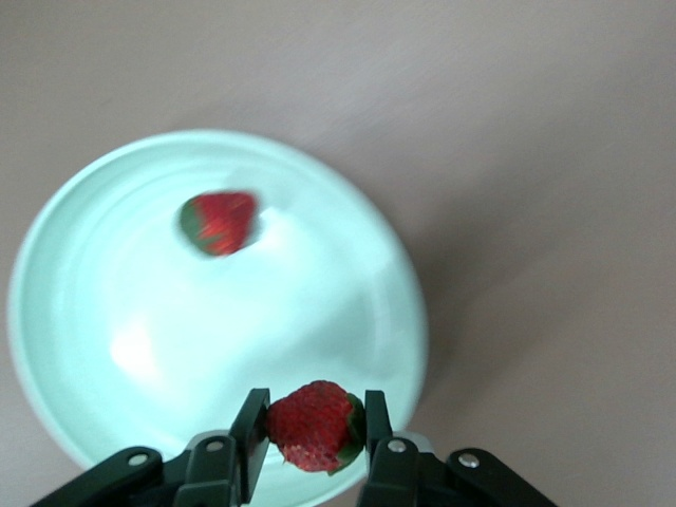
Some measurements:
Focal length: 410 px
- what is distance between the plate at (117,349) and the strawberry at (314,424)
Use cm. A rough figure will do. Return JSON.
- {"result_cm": 13}
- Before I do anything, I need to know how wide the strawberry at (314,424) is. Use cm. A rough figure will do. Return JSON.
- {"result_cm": 3}
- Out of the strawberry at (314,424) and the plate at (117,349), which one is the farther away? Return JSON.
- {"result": "plate"}
